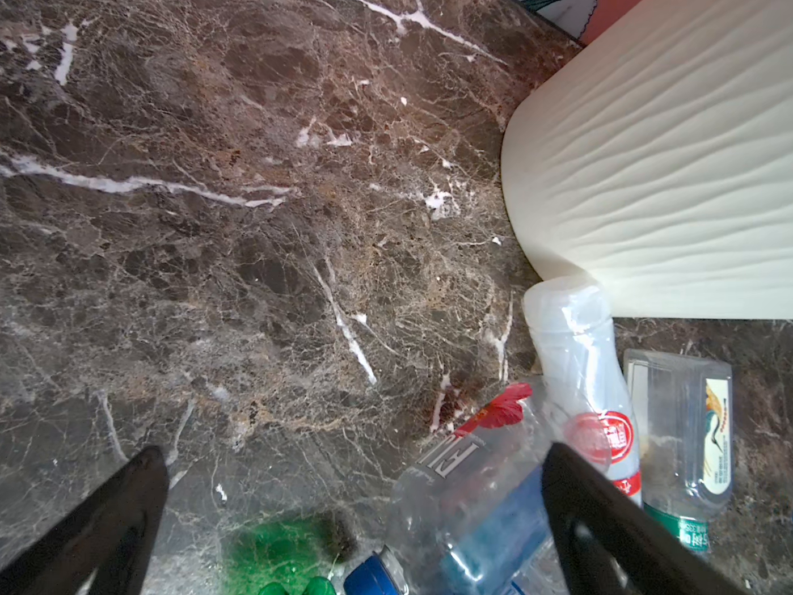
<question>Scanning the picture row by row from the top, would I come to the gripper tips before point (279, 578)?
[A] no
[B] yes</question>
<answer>B</answer>
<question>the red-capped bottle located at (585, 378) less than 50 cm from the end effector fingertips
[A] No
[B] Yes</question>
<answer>B</answer>
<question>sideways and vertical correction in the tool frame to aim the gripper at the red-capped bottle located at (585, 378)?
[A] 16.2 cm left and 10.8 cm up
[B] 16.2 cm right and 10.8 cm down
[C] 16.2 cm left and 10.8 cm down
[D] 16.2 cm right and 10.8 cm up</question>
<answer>B</answer>
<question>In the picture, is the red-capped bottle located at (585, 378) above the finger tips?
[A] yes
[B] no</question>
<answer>A</answer>
